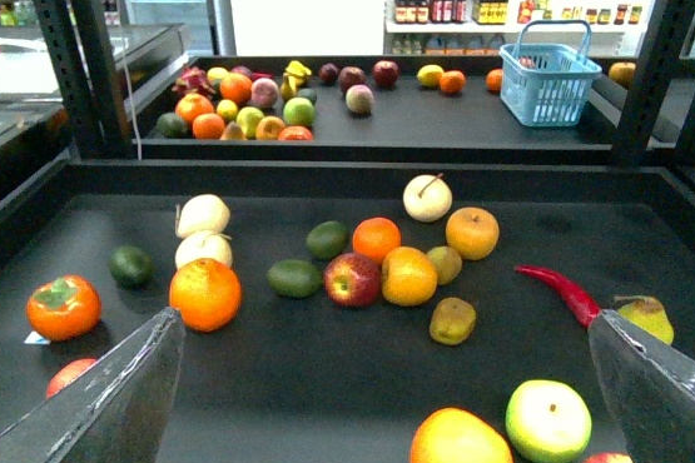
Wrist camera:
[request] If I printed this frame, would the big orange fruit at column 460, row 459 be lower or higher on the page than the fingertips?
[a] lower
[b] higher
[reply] [a] lower
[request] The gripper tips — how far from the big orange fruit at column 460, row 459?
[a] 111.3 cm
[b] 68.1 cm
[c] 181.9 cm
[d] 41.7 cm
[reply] [d] 41.7 cm
